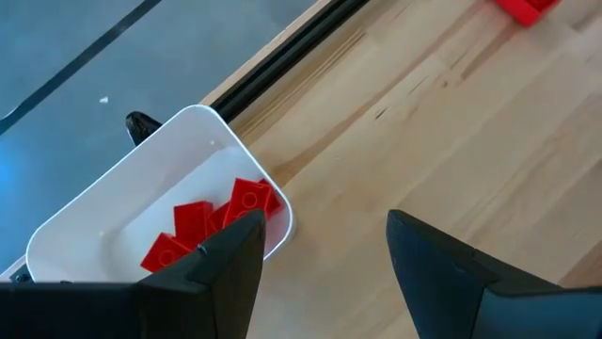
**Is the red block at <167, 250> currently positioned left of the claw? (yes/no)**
yes

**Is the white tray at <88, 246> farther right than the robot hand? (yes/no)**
no

